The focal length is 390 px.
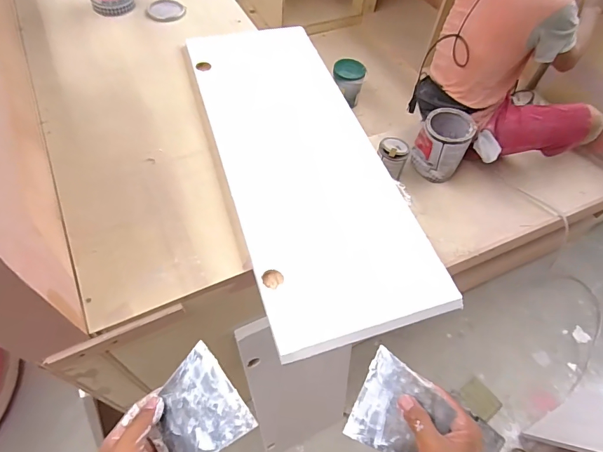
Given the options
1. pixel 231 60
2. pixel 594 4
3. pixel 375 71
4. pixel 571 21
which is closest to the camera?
pixel 231 60

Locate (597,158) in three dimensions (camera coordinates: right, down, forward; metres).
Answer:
(1.118, -0.255, 1.482)

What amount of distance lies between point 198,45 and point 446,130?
2.825 feet

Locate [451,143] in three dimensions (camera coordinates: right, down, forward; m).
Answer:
(0.487, -0.267, 1.271)

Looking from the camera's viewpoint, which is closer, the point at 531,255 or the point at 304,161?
the point at 304,161

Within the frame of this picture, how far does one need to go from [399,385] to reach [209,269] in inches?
12.90

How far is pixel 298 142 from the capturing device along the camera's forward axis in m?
0.781

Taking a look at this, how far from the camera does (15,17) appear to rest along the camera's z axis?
914mm

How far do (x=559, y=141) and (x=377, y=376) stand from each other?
1157mm

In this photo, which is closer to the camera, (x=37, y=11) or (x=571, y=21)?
(x=37, y=11)

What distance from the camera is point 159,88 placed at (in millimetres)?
844

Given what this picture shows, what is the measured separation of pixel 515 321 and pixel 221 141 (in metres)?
1.453

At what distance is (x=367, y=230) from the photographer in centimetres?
68.0

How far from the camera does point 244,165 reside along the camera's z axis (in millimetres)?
725

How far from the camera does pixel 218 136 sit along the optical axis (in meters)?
0.755

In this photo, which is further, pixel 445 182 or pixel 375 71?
pixel 375 71

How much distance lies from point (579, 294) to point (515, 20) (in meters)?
1.245

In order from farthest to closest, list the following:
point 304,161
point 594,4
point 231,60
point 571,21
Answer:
1. point 594,4
2. point 571,21
3. point 231,60
4. point 304,161

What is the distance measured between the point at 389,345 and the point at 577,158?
1.011 meters

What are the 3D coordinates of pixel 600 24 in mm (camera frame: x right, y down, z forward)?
(1073, -721, 1410)

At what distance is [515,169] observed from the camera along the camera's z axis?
4.679ft

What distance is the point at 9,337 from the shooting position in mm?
463

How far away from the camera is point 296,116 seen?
0.819 m
